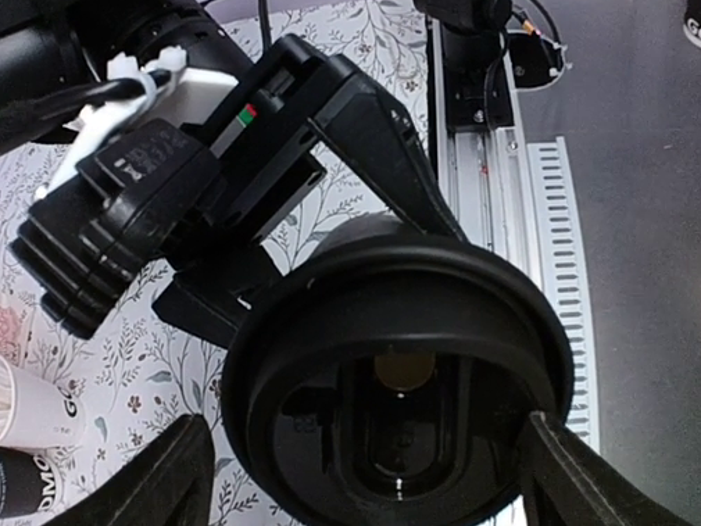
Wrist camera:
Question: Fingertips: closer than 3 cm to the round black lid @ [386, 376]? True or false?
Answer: True.

